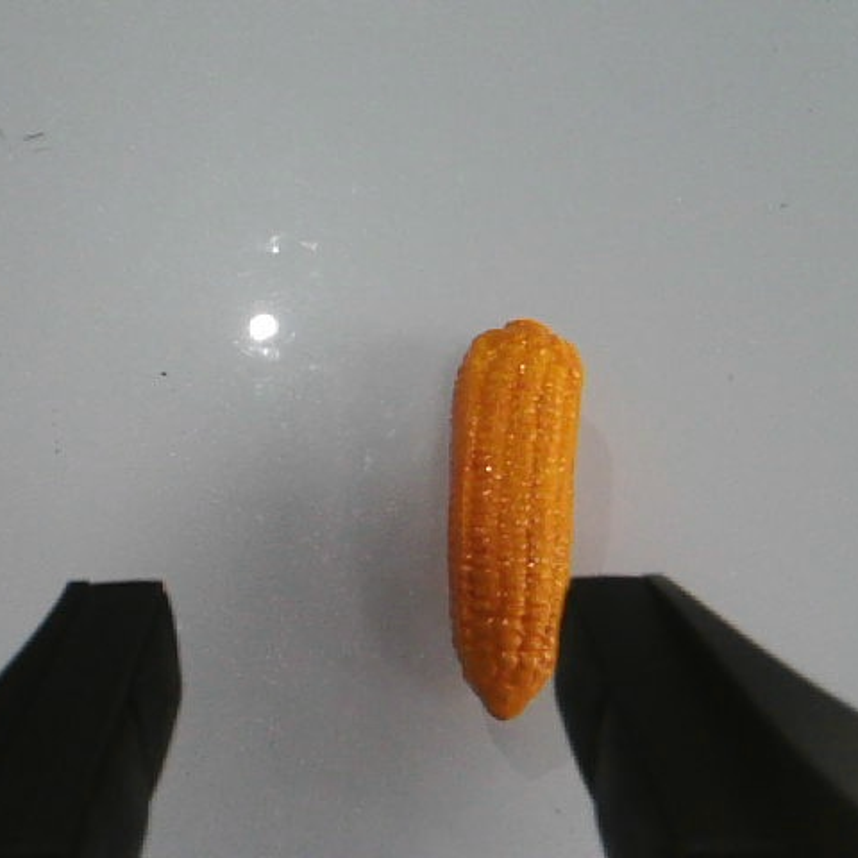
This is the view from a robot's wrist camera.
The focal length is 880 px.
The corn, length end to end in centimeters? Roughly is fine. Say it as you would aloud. Fourteen centimetres.
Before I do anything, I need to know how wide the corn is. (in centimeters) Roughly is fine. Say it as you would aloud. Four centimetres.
